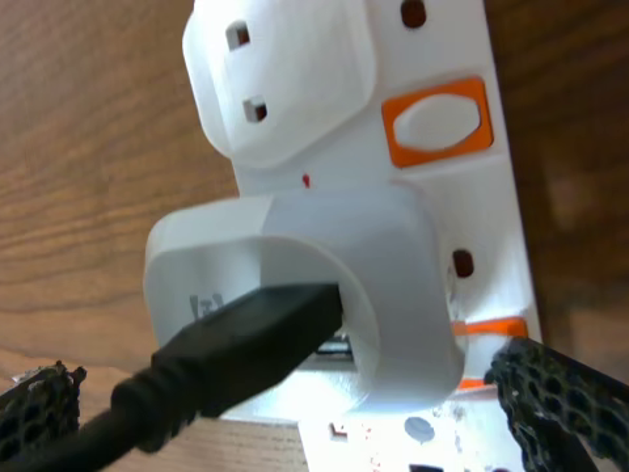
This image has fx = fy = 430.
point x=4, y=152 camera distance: 19.2 cm.
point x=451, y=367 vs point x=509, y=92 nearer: Point x=451, y=367.
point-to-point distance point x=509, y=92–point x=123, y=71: 13.0 cm.
